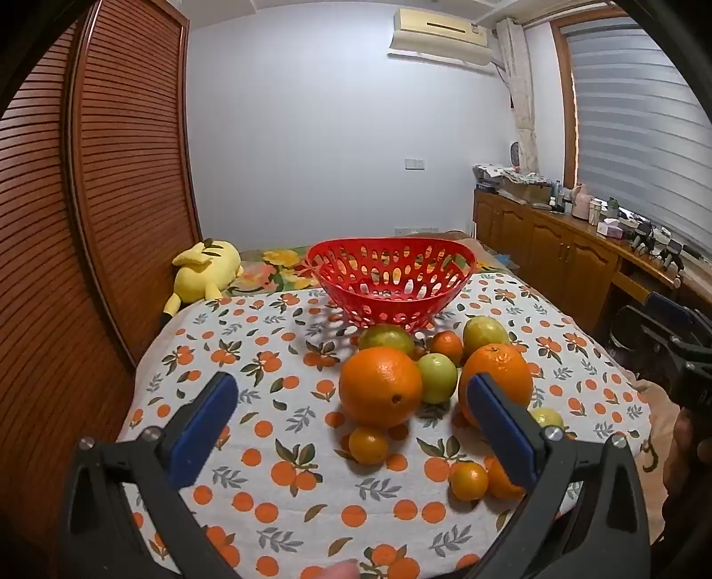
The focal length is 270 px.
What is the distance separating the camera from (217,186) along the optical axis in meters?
1.936

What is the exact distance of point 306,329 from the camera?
41.2 cm

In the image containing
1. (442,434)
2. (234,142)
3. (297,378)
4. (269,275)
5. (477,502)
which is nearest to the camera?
(477,502)

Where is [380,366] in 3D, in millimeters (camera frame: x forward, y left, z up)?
(226, -23, -60)

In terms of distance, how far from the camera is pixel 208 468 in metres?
0.202

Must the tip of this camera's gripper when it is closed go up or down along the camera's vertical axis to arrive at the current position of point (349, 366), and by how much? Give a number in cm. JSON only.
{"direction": "down", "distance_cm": 3.0}

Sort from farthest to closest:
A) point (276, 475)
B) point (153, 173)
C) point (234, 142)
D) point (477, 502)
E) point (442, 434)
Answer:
point (234, 142)
point (153, 173)
point (442, 434)
point (276, 475)
point (477, 502)

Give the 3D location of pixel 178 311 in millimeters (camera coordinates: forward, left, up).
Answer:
(887, 668, -62)

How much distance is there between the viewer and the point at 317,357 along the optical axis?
356 mm

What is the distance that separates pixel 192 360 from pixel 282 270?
3.290 feet

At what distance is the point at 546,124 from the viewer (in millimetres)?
1475

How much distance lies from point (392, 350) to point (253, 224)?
86.40 inches

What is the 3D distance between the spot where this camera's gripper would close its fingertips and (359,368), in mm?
106

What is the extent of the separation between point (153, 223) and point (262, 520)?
1.034 metres

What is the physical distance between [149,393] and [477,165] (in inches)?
103.53

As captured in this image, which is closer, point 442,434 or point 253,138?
point 442,434

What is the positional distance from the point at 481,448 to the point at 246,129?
7.650 feet

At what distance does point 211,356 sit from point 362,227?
2.088 m

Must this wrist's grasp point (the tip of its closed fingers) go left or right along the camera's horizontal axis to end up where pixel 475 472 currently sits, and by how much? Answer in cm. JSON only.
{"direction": "right", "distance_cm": 10.0}

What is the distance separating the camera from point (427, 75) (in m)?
1.681

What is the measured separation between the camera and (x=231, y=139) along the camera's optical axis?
1.763m

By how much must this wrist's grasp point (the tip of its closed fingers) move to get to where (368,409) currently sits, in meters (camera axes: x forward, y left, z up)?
(0.085, -0.012, -0.060)

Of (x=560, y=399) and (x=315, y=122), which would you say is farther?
(x=315, y=122)

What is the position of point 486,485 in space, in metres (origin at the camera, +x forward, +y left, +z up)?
(0.167, -0.110, -0.158)

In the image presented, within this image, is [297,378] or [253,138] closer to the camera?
[297,378]

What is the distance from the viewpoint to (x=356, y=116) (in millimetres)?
1833

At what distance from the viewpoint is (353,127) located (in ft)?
6.160
